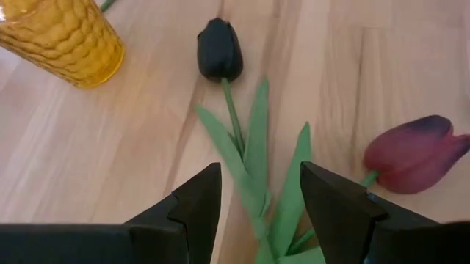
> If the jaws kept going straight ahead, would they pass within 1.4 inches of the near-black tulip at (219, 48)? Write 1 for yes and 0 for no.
0
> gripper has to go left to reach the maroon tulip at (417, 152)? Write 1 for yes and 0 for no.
0
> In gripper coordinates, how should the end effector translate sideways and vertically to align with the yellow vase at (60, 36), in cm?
In gripper coordinates, pointing the fingers straight at the yellow vase at (60, 36) calls for a shift of 12.7 centimetres to the left and 6.3 centimetres up.
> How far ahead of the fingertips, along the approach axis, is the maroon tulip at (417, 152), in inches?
0.4 inches forward.
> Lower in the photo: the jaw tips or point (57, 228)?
In the photo, point (57, 228) appears lower than the jaw tips.
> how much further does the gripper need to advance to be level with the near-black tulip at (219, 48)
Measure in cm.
About 7.7 centimetres.
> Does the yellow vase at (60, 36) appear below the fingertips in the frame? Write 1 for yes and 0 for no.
0.
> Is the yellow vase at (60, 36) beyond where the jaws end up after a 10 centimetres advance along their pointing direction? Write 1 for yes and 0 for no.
0
